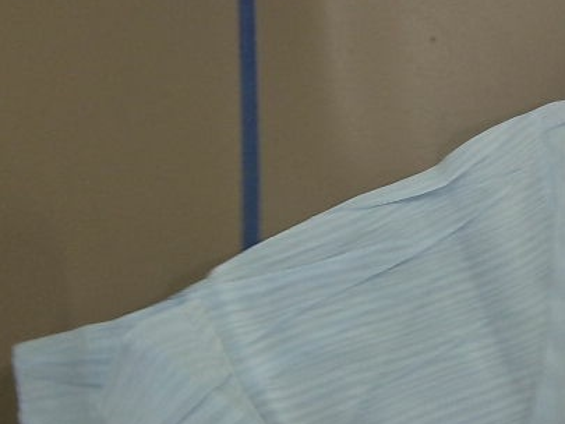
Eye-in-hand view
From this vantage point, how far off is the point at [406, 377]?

33.4 centimetres

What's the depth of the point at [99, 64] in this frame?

35.4 centimetres

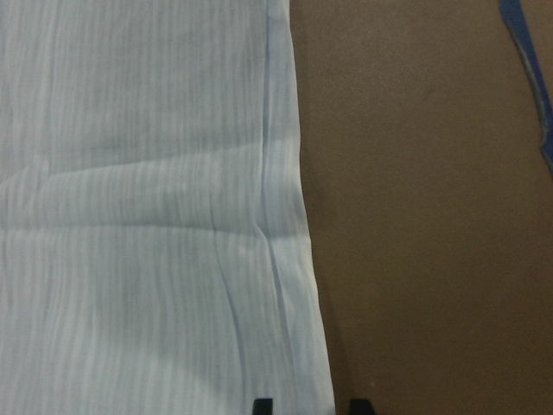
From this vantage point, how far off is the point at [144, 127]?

19.6 centimetres

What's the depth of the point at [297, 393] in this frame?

15.5 centimetres

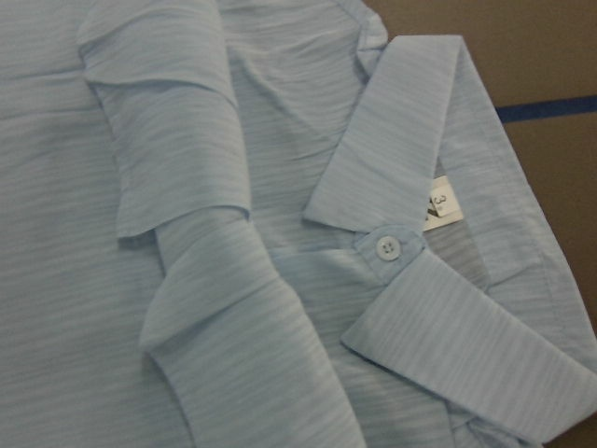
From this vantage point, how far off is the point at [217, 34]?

24.1 centimetres

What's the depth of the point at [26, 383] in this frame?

20.4 centimetres

